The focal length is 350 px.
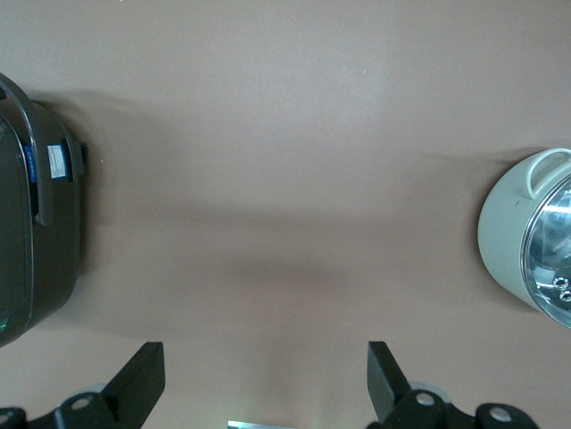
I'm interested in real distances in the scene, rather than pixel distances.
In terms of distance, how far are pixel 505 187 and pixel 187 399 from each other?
65.4cm

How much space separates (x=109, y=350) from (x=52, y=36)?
1.760ft

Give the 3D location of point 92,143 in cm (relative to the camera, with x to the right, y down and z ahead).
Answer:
(-31.9, -12.2, 56.0)

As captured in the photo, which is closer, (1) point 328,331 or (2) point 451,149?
(2) point 451,149

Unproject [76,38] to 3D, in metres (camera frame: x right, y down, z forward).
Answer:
(-0.326, -0.276, 0.527)

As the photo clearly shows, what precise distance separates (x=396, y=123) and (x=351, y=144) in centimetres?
7.5

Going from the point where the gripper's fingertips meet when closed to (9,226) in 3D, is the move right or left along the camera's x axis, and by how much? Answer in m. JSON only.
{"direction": "left", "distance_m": 0.333}

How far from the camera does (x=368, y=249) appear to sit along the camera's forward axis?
579 mm

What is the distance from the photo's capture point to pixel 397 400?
0.369 feet

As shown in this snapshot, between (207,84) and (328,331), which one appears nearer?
(207,84)

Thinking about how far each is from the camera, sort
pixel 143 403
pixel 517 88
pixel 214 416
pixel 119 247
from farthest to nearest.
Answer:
pixel 214 416, pixel 119 247, pixel 517 88, pixel 143 403

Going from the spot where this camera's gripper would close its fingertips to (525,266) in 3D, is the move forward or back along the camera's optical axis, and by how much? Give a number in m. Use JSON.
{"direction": "forward", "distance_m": 0.279}

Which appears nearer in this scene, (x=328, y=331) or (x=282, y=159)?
(x=282, y=159)

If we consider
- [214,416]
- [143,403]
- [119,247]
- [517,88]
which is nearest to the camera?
[143,403]

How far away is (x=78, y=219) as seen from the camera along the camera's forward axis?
544 mm

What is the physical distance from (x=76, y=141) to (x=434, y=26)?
56.5cm

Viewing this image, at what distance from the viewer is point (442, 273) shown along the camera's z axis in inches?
22.92

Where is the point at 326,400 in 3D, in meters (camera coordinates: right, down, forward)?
(0.072, 0.339, 0.640)

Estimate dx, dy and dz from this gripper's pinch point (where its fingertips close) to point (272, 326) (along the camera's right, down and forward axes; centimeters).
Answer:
(-1.8, 12.9, 44.9)

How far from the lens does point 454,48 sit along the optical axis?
1.677ft

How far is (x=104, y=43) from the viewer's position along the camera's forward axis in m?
0.527

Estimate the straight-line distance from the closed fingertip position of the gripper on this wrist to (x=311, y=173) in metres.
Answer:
0.417

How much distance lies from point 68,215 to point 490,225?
62.8 cm

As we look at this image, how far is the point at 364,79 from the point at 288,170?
179 mm

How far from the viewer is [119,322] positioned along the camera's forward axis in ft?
2.042

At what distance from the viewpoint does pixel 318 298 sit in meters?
0.599

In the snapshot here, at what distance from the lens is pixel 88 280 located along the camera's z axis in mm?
608
